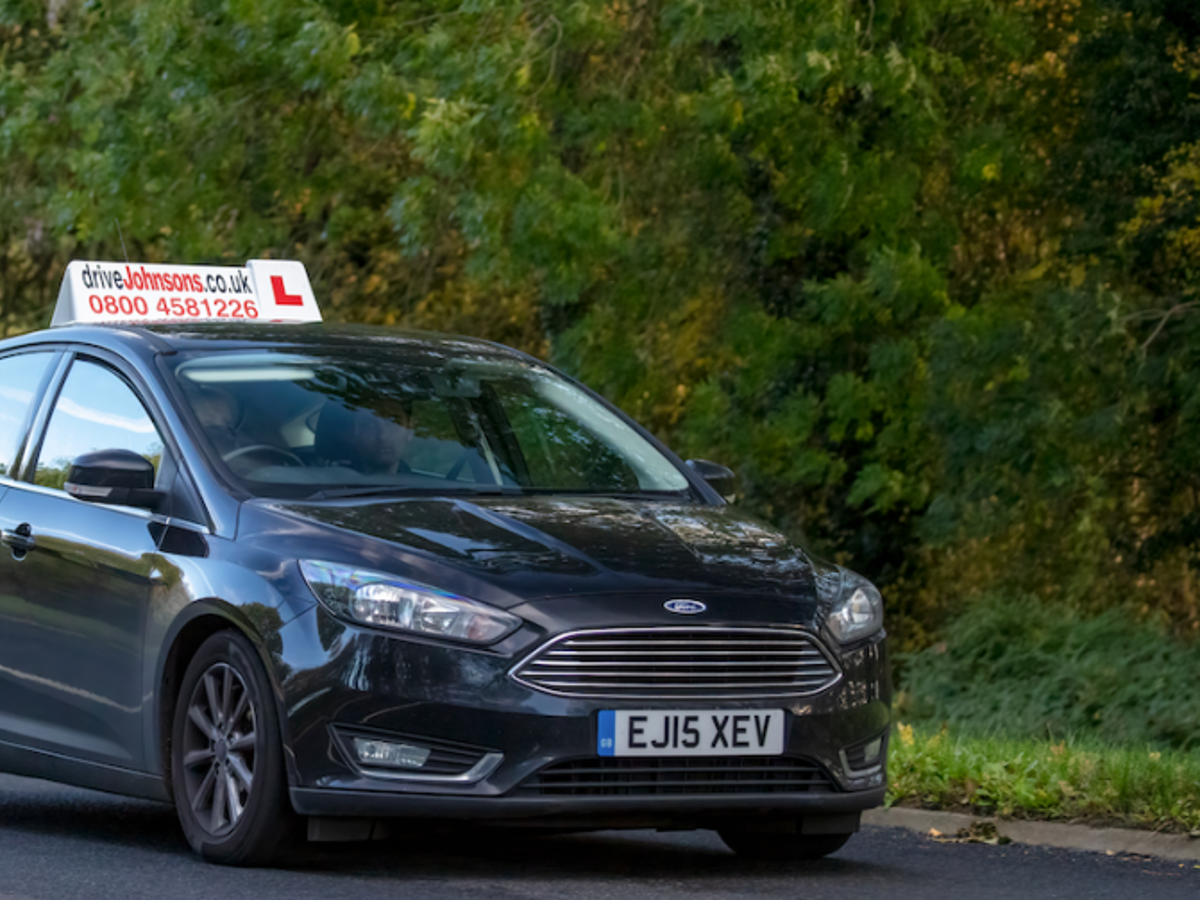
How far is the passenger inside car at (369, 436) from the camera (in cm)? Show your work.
Opposite edges: (314, 432), (412, 433)
Real span ≈ 33.5 cm
Span in the image = sqrt((412 - 314)^2 + (433 - 432)^2) = 98 px
Focal length ≈ 4980 px
Distance from the camera = focal length * real span / span in the image = 4980 * 33.5 / 98 = 1702.3 cm
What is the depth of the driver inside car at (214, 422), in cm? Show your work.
Opposite edges: (191, 382), (232, 450)
Real span ≈ 26.9 cm
Span in the image = sqrt((232 - 191)^2 + (450 - 382)^2) = 79 px
Distance from the camera = focal length * real span / span in the image = 4980 * 26.9 / 79 = 1695.7 cm
